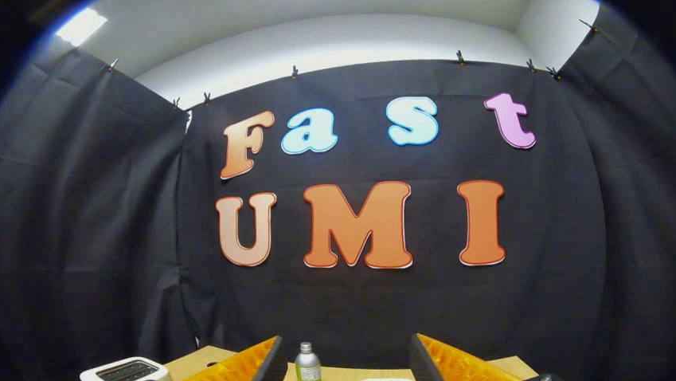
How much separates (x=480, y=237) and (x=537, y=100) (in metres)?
0.812

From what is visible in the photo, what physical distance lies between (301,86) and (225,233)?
849 millimetres

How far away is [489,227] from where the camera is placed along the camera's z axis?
0.741 metres

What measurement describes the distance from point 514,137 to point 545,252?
1.645 ft

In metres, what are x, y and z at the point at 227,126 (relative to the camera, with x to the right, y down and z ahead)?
(-0.562, -0.396, 1.230)

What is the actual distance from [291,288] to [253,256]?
0.217m

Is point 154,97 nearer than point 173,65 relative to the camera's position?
Yes

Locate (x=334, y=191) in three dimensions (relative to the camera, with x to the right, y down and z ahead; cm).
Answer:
(-1.4, 0.4, 91.9)

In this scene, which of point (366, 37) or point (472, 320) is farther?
point (366, 37)

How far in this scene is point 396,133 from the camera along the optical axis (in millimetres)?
932

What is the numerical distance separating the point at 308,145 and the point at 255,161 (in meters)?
0.256

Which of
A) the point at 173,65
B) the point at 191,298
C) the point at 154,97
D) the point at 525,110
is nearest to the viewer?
the point at 525,110

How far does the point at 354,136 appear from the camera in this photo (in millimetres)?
974

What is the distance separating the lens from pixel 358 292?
0.796 m

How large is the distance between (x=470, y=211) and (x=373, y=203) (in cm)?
32.9

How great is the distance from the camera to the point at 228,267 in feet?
3.295

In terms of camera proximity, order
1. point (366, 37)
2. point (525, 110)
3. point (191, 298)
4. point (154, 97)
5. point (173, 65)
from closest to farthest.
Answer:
point (525, 110) → point (191, 298) → point (154, 97) → point (366, 37) → point (173, 65)

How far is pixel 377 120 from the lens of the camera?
97.3cm

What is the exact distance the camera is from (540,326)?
581 mm

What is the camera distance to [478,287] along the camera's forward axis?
69.6 centimetres

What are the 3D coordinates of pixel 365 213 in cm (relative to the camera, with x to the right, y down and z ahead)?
(9.0, 8.5, 86.2)

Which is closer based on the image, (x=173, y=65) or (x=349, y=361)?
(x=349, y=361)

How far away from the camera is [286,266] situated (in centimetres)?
90.3
